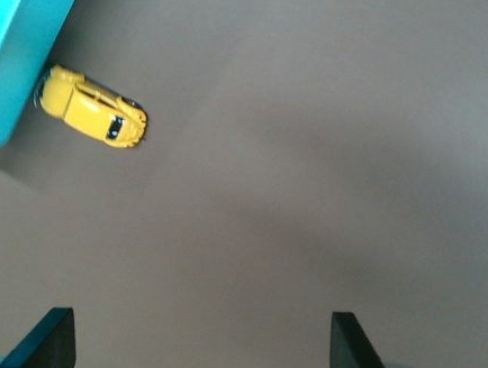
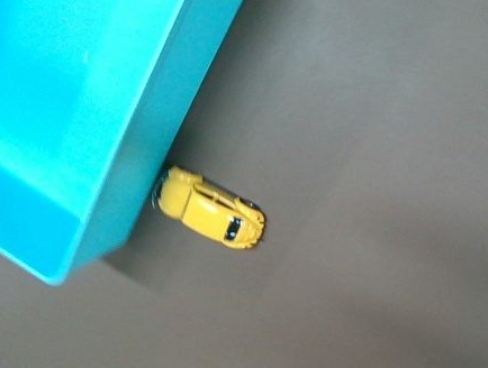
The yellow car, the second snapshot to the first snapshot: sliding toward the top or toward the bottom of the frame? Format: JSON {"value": "toward the top"}
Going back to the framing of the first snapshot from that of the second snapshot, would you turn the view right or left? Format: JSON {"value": "right"}
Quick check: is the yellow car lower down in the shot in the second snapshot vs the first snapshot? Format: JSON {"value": "yes"}
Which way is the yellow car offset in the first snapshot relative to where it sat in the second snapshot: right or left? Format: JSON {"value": "left"}
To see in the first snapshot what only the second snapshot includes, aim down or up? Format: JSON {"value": "up"}
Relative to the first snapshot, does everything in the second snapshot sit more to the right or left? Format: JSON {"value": "right"}
